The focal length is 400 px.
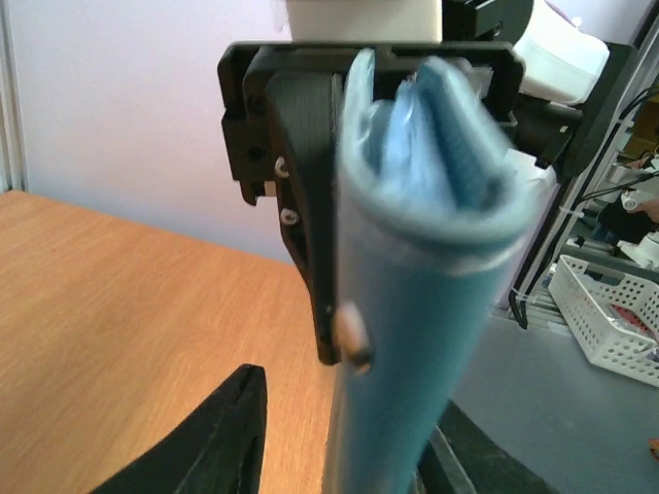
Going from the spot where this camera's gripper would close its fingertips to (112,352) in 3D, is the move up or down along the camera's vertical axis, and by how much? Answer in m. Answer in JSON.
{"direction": "down", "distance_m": 0.097}

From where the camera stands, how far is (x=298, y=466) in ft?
1.35

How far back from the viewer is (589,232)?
1.31 metres

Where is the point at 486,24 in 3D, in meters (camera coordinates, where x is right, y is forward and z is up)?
(0.082, 0.205, 0.113)

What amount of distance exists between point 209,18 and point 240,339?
1.646 ft

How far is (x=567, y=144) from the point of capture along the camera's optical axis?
391 millimetres

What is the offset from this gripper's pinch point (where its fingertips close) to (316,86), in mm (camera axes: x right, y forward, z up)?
(-3, 17, 78)

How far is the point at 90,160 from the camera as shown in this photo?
0.76 meters

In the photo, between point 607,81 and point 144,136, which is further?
point 144,136

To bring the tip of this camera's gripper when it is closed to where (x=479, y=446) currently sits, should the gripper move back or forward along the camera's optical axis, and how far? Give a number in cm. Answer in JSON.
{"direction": "back", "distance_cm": 3.6}

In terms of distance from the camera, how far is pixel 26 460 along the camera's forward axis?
0.36 m

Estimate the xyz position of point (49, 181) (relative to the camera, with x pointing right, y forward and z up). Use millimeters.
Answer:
(-546, 789, 123)

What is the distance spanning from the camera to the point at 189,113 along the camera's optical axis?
2.302ft

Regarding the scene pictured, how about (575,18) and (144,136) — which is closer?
(575,18)

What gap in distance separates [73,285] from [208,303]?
0.19m

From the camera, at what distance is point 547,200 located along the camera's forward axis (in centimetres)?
70.2

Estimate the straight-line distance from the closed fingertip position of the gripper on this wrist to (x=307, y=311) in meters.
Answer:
0.55

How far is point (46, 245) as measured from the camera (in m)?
0.64

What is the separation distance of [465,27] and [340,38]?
103 mm

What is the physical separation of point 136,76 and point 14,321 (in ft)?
1.43

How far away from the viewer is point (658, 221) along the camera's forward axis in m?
1.07

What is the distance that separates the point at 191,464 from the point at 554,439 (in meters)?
0.60

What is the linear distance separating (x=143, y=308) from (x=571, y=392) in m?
0.65

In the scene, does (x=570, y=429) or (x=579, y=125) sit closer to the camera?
(x=579, y=125)

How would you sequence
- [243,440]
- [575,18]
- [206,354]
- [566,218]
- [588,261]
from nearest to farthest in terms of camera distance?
[243,440]
[206,354]
[575,18]
[566,218]
[588,261]

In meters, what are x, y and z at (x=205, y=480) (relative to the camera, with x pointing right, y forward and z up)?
(-0.018, 0.059, -0.035)

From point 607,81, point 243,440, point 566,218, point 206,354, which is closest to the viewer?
point 243,440
